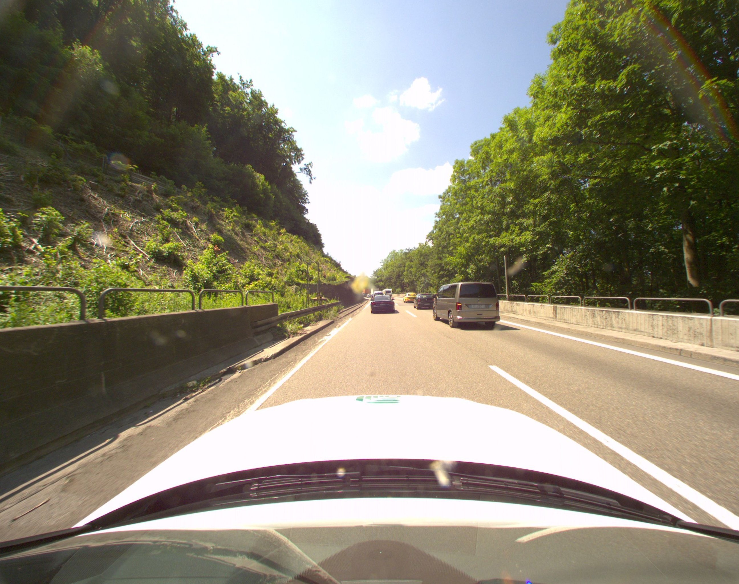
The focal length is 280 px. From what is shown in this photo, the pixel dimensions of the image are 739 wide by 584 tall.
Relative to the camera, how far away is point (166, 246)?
1548 cm

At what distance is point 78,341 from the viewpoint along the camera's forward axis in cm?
314

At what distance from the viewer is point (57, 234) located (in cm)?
1066

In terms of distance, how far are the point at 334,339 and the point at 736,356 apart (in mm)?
9549

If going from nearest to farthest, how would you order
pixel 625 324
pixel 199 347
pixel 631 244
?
pixel 199 347 < pixel 625 324 < pixel 631 244

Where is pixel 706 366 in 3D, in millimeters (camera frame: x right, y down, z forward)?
(6572, 1486, 5474)

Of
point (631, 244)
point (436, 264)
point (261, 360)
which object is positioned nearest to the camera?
point (261, 360)

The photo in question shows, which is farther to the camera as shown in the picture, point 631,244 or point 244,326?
point 631,244

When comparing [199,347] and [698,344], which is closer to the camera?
[199,347]

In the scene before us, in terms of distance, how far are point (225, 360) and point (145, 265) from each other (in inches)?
446

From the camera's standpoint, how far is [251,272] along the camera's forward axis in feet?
64.0

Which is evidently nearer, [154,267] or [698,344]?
[698,344]

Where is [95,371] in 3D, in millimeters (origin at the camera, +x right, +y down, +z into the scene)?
(-3319, 952, 3287)

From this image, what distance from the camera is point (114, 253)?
510 inches

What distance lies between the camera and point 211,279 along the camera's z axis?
13.4 metres

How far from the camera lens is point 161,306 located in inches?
351

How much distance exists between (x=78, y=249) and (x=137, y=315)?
7458 millimetres

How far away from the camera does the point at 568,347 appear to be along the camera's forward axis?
7526 millimetres

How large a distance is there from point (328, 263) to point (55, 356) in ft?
178

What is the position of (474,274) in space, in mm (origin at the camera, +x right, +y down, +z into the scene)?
(11519, -1833, 31973)

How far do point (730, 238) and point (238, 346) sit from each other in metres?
24.1

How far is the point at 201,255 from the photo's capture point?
18789 millimetres

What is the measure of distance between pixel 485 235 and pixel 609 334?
2014cm
